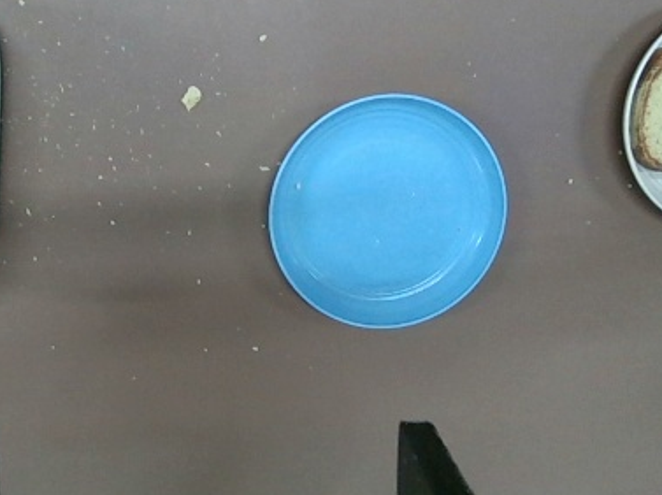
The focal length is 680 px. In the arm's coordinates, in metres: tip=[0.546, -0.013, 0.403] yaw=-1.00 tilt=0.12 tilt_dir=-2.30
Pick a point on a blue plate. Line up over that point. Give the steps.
Blue plate: at (387, 208)
Spot straight below the gripper: (213, 152)
Offset right in the image ~ 0.146 m
Offset up in the image ~ -0.050 m
Image right, in the arm's axes = (cos(yaw), sin(yaw)) = (cos(-1.00), sin(-1.00)) = (0.540, -0.841)
Image up, in the arm's axes = (-sin(yaw), cos(yaw)) = (0.841, 0.540)
Move = offset right * image right + offset up * image up = 0.146 * (0.540, -0.841) + (-0.050) * (0.841, 0.540) = (0.037, -0.150) m
New position = tip + move = (0.546, -0.013) + (0.037, -0.150) = (0.583, -0.163) m
Length of the move = sqrt(0.037**2 + (-0.150)**2) = 0.154 m
Lined up to begin with (within 0.02 m)? 0.154 >= 0.02, so no
